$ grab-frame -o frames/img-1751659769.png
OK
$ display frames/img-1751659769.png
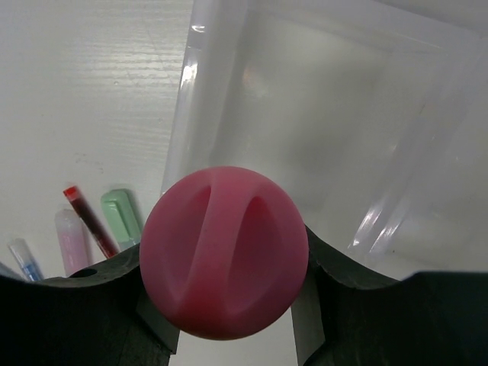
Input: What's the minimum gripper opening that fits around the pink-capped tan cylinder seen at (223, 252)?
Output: 46 mm
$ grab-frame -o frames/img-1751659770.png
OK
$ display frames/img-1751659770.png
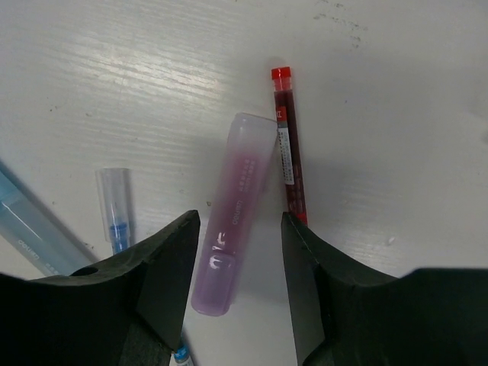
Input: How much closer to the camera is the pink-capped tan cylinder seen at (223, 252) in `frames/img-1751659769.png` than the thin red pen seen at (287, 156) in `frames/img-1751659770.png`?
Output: 84 mm
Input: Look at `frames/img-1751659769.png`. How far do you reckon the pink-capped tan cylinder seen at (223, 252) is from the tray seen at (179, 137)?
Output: 183 mm
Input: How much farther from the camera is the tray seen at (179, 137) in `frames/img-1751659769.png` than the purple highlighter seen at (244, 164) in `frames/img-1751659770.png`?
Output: 84 mm
